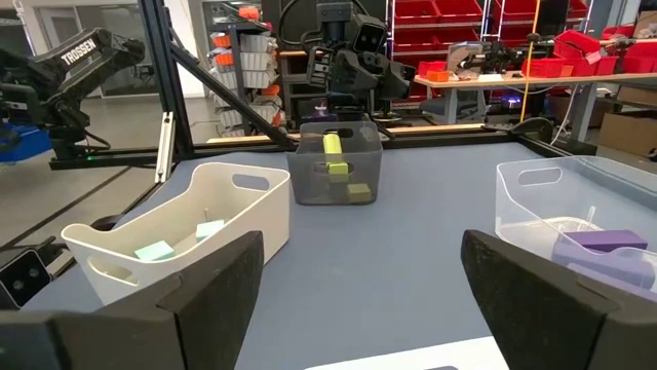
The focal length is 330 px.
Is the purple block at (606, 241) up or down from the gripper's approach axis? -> To aim directly at the purple block at (606, 241), the end effector must shift, in its own frame, down.
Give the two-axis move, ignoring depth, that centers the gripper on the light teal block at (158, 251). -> Approximately 19.0 cm left and 12.9 cm down.
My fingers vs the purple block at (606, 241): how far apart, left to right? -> 27.4 cm right.
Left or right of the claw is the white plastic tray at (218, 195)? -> That's left.
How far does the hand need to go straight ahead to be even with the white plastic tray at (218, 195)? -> Looks like 30.7 cm.
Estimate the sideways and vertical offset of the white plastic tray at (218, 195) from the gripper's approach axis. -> Move the gripper 15.8 cm left and 10.9 cm down.
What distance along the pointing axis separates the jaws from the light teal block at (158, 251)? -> Approximately 20.3 cm.
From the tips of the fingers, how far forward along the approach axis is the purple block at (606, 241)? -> Around 20.3 cm to go.
